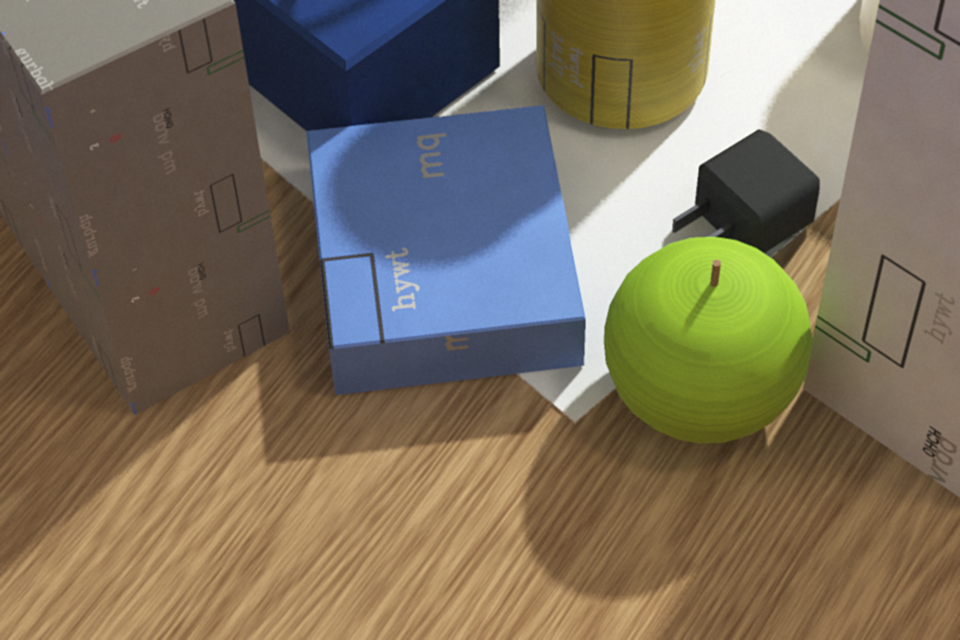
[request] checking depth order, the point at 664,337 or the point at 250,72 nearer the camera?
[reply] The point at 664,337
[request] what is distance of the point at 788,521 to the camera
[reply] 623 mm
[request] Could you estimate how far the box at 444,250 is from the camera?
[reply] 650 mm
